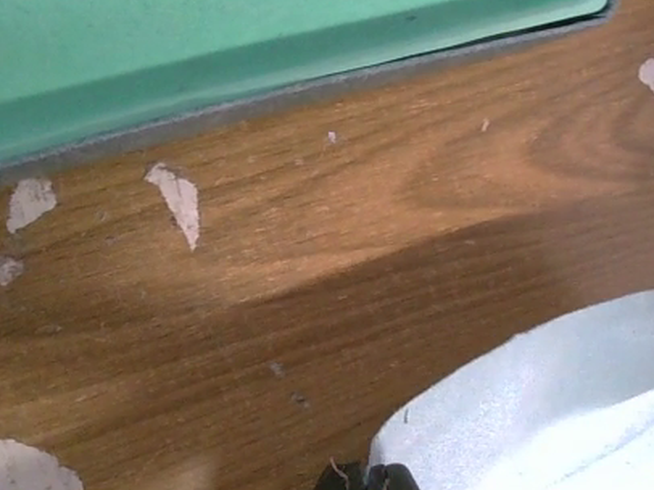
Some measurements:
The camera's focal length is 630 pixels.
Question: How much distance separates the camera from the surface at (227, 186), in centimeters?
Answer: 11.9 centimeters

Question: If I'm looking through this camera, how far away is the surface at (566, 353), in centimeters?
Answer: 13.3 centimeters

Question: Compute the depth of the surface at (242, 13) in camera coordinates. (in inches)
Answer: 4.6 inches

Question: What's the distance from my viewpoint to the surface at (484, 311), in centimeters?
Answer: 14.4 centimeters

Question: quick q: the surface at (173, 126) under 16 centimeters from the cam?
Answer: yes

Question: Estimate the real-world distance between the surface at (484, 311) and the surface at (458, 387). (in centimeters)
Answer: 2.8 centimeters

